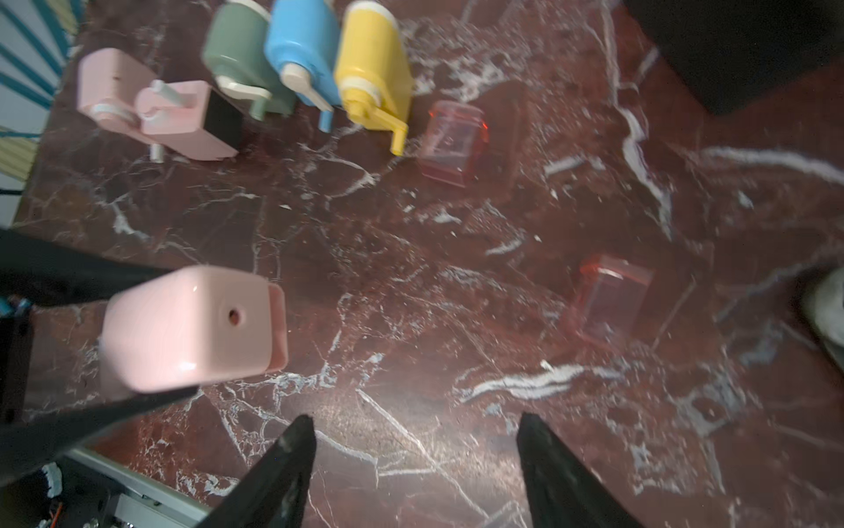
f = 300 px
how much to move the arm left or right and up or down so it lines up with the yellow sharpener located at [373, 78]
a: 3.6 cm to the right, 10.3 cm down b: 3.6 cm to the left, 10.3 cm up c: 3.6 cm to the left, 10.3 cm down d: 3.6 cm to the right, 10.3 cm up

b: 3.6 cm to the left, 10.3 cm up

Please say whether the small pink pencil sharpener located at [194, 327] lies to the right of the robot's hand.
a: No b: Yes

a: No

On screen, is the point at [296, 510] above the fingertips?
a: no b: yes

a: no

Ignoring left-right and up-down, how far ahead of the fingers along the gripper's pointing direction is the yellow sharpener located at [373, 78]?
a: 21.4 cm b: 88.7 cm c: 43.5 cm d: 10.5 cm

a: 21.4 cm

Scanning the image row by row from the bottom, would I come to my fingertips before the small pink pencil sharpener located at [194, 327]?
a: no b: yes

b: yes

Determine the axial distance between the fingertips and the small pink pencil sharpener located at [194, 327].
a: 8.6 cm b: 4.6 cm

b: 4.6 cm

